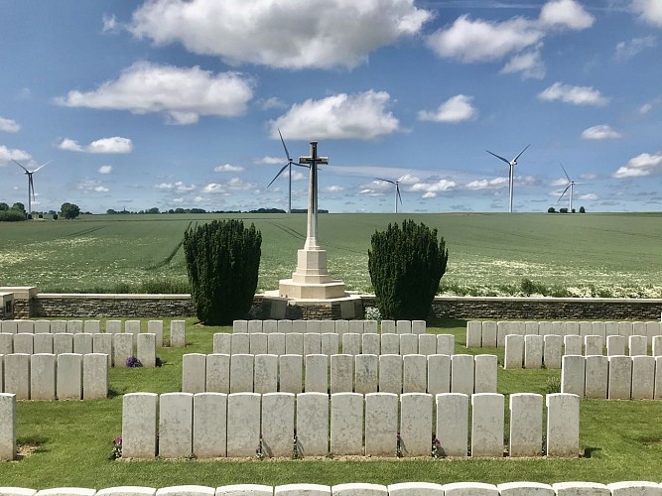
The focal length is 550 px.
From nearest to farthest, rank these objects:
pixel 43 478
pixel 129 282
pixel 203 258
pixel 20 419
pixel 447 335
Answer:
pixel 43 478 → pixel 20 419 → pixel 447 335 → pixel 203 258 → pixel 129 282

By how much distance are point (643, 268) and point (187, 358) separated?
3735 cm

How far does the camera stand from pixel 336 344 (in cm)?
1212

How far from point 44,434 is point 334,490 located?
551 centimetres

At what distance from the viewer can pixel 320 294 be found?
1900cm

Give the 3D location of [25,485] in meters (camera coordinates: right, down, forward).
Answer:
(-3.49, 2.71, 6.25)

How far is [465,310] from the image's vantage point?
806 inches

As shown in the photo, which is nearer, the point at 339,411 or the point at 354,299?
the point at 339,411

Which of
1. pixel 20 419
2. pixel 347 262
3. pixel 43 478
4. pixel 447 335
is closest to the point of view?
pixel 43 478

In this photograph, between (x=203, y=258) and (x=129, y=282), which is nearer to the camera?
(x=203, y=258)

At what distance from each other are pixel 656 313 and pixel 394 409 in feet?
57.4

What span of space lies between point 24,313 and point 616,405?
18363mm

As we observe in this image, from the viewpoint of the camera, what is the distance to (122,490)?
14.3 ft

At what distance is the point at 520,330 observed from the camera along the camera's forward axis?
46.9 ft

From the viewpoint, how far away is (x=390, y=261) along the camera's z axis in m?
18.2

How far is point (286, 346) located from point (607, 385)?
6407mm

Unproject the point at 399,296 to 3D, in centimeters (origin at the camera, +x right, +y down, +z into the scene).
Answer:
(227, 160, 1816)

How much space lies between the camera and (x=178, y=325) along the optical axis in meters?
14.4

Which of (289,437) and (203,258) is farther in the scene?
(203,258)

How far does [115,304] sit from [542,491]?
18.0 metres

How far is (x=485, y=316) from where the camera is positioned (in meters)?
20.4

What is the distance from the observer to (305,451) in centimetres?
719

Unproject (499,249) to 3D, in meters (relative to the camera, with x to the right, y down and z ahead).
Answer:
(16.63, 0.15, 54.00)
